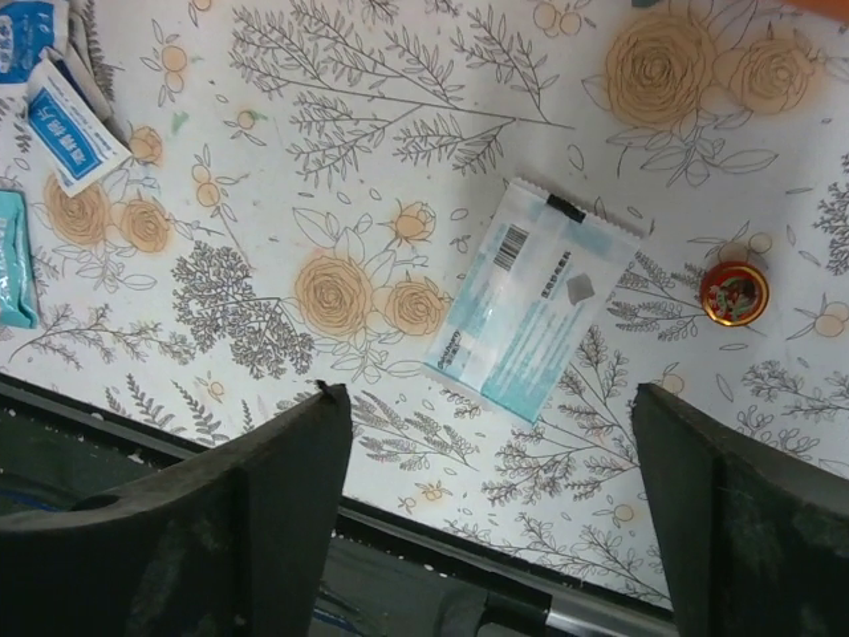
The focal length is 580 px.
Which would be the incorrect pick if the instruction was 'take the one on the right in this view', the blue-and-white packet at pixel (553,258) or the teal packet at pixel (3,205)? the teal packet
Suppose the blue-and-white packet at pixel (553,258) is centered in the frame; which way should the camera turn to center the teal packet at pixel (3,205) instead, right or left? left
